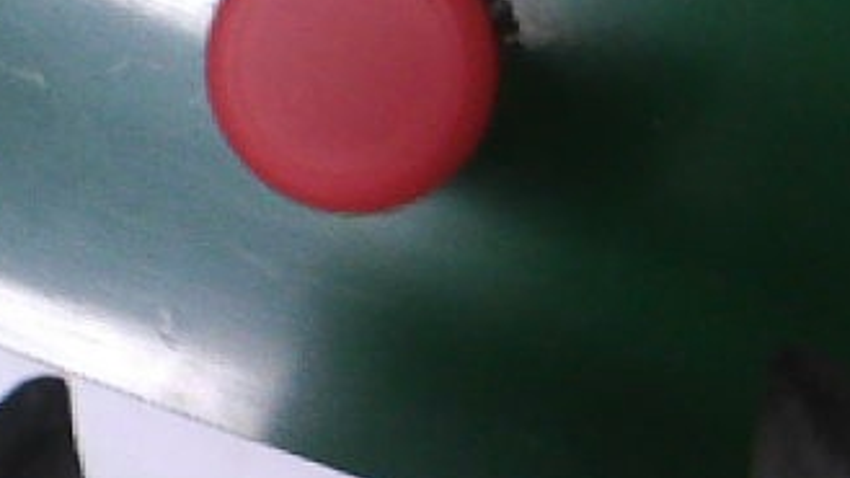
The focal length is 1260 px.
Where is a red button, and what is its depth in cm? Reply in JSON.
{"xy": [350, 34], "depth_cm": 12.7}
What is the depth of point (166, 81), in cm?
23.2
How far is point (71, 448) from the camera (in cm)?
10.9
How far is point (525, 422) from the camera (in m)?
0.230
